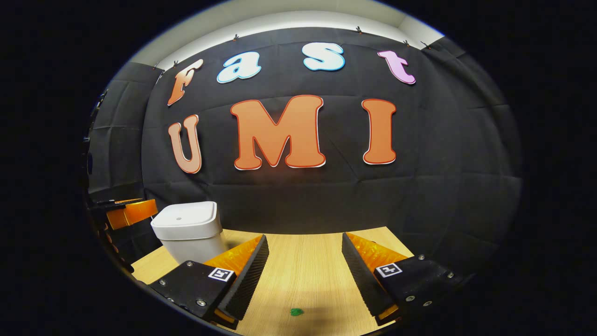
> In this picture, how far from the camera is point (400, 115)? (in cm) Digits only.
53.4
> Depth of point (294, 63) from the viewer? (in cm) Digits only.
48.9
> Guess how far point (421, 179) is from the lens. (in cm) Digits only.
61.1
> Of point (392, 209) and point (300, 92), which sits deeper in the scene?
point (392, 209)
